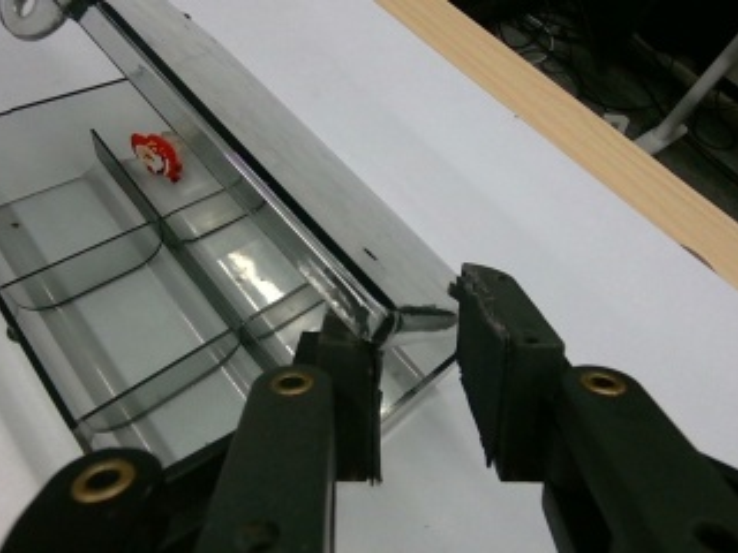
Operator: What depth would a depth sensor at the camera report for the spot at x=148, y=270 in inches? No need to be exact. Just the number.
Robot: 9
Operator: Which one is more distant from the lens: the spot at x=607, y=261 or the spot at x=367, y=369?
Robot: spot at x=607, y=261
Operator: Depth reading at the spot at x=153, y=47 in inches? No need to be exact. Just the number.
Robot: 6
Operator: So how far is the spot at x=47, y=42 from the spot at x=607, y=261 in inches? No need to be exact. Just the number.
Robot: 13
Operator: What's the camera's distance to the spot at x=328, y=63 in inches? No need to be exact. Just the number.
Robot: 13
